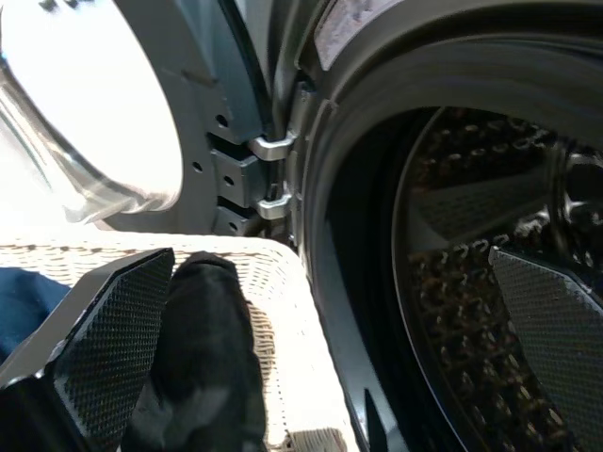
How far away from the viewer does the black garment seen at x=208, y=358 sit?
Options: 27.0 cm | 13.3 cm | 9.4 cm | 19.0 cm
27.0 cm
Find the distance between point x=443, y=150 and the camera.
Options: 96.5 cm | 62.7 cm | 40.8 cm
40.8 cm
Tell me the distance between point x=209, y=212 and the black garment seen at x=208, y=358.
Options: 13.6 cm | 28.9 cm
13.6 cm
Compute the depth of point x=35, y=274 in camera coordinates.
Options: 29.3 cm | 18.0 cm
29.3 cm
